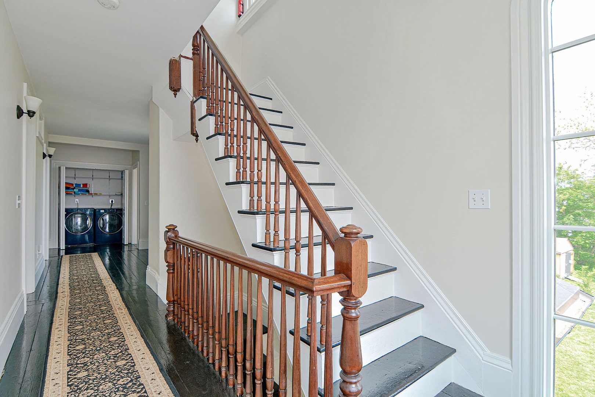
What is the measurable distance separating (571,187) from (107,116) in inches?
231

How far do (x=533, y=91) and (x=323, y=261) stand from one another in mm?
1424

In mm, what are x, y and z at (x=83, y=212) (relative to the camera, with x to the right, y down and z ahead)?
(-5391, 347, 7879)

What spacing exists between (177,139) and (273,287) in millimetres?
2585

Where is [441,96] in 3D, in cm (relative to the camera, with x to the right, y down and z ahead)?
(94, -67, 205)

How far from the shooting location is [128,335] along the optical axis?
101 inches

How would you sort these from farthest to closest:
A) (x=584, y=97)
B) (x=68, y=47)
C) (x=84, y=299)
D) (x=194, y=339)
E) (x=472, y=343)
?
1. (x=84, y=299)
2. (x=68, y=47)
3. (x=194, y=339)
4. (x=472, y=343)
5. (x=584, y=97)

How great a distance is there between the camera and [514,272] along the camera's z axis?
1695 millimetres

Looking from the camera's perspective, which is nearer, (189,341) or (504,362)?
(504,362)

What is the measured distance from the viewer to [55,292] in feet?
12.3

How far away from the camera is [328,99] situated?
2.96 meters

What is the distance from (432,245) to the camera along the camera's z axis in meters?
2.09

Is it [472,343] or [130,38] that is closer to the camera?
[472,343]

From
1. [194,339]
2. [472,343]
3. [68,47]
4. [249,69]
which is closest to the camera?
[472,343]

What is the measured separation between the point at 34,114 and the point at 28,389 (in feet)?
8.61

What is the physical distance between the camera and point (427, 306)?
2080 millimetres

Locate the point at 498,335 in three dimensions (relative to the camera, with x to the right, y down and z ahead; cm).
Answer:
(114, 77, 177)

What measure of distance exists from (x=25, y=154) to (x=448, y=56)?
3.77 meters

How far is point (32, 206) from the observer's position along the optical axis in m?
3.74

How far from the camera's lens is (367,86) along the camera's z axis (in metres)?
2.58

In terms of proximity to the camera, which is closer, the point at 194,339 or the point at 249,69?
the point at 194,339

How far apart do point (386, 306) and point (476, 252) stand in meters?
0.65

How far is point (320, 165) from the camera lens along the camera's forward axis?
9.95 ft
